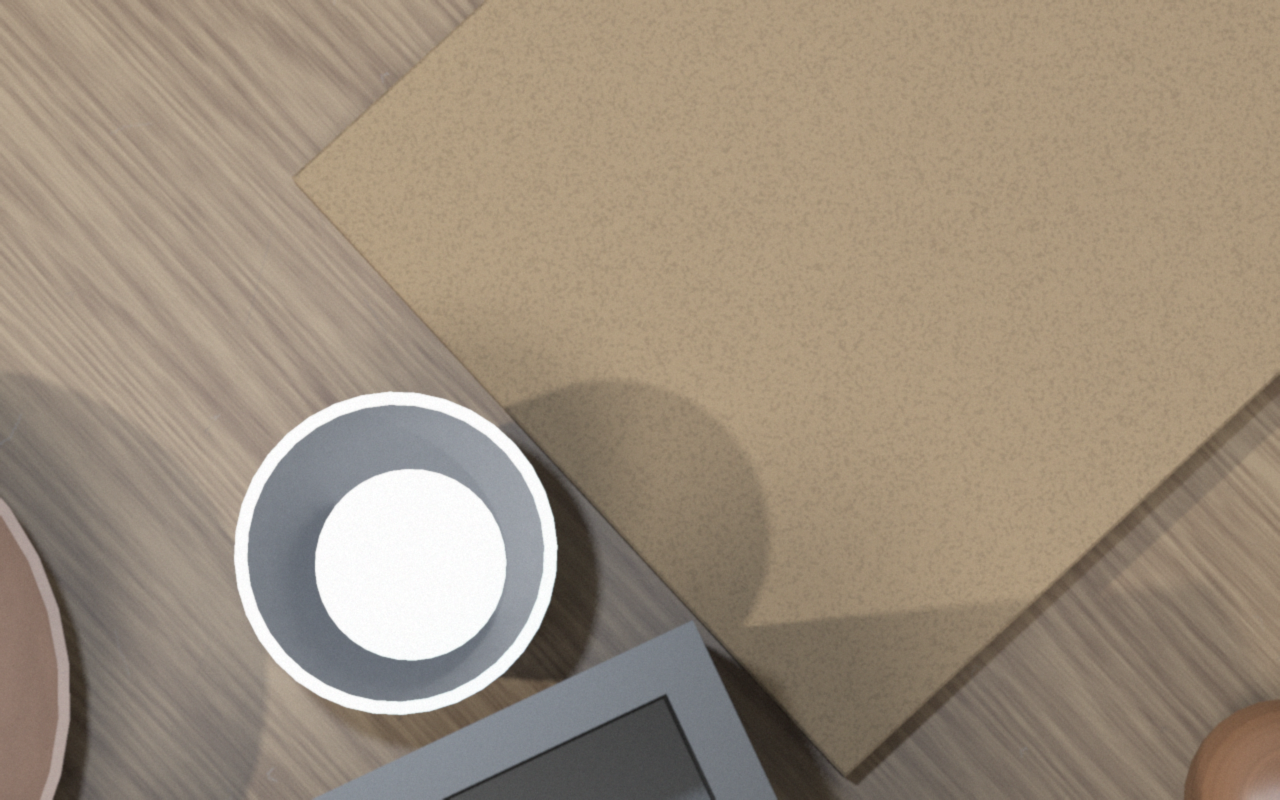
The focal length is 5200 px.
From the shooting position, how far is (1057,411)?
1.439m

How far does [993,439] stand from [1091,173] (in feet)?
0.259

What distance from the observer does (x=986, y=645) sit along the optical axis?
1435mm

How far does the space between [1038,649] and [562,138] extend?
0.196m

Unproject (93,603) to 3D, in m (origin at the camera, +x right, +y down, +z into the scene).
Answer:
(-0.153, 0.057, 1.458)

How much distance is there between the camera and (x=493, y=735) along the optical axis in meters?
1.286

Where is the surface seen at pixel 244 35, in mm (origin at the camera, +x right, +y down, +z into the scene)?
(-112, -103, 1469)

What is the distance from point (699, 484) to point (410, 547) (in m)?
0.085

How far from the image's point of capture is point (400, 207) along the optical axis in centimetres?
144.3

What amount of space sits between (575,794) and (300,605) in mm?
97

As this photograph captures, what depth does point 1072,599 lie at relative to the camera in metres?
1.458

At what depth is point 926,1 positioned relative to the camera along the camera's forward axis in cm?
144.6

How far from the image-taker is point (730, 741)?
128.6 cm

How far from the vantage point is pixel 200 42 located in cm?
146.9

